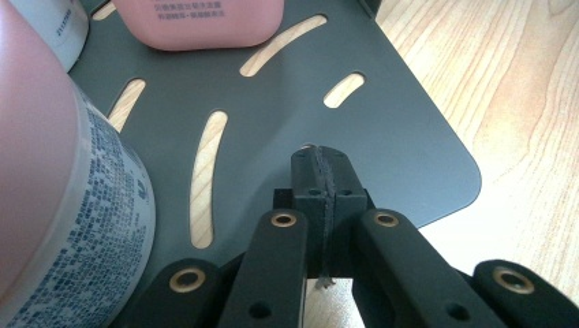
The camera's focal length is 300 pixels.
<question>Tell me how far into the scene pixel (563,258) sits, measured from the camera. I need it in cm. Number only.</question>
<answer>10.9</answer>
<question>Tell me how far into the scene the dark slotted tray at pixel (410,149) sits, measured from the camera. I need it in cm. Number only.</question>
<answer>12.3</answer>
<question>Tell me how far into the scene pixel (119,207) sits, measured from the camera. I need it in cm. Number only.</question>
<answer>7.5</answer>
<question>Tell me how far into the scene pixel (400,92) sits, measured from the camera. I need it in cm. Number only.</question>
<answer>13.5</answer>
<question>Tell me how far into the scene pixel (500,135) sits, measured from the camera. I need it in cm. Number only.</question>
<answer>13.0</answer>
